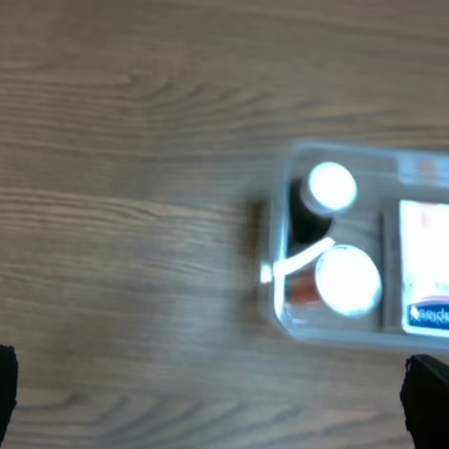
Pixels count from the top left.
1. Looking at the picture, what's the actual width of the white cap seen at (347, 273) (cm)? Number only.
3.3
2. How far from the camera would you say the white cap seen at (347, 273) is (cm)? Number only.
21.4
